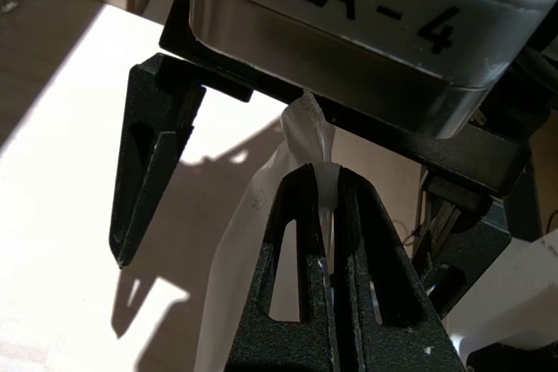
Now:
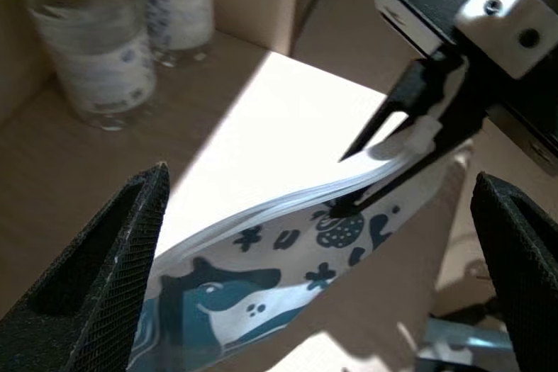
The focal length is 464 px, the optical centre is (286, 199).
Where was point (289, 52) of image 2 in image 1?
[129, 6]
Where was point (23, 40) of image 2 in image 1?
out of view
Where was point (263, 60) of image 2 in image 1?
[96, 15]
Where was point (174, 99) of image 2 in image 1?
out of view
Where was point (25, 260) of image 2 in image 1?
out of view
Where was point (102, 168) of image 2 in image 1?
out of view
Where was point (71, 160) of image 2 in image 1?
out of view
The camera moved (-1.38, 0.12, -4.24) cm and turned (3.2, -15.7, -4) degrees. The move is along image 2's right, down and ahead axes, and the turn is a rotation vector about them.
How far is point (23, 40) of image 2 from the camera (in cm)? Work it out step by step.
Same point in image 1: out of view, so can't triangulate
Depth ≈ 34.2 cm
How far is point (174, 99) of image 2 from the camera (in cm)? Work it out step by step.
Same point in image 1: out of view, so can't triangulate
Depth ≈ 38.3 cm
